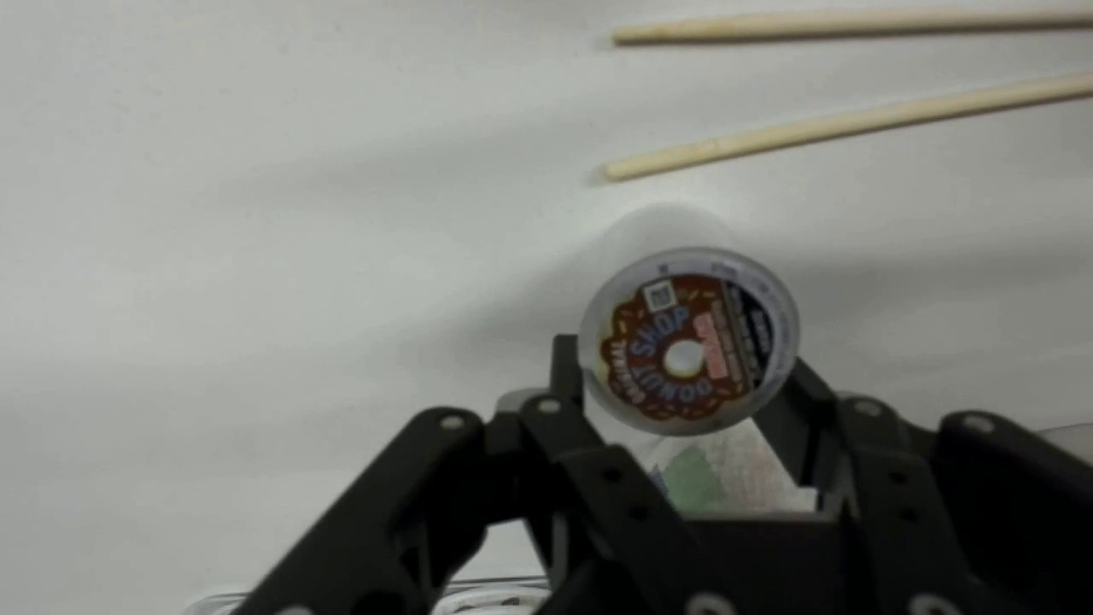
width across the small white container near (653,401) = 4.6 centimetres
